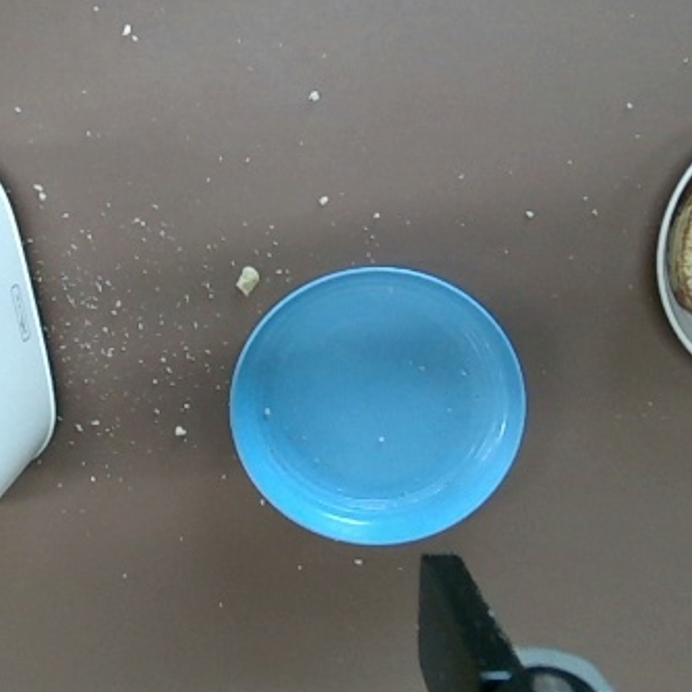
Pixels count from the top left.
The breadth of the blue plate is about 0.198m.
